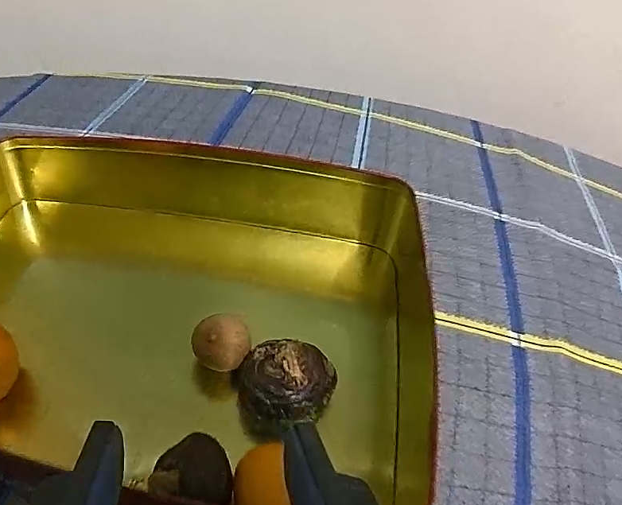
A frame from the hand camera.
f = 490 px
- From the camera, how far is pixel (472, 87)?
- 21.5 inches
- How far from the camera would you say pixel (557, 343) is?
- 9.9 inches
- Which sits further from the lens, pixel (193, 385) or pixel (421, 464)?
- Pixel (193, 385)
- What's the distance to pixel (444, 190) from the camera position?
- 13.6 inches
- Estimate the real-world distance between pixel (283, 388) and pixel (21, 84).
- 17.0 inches
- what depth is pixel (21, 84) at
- 16.4 inches
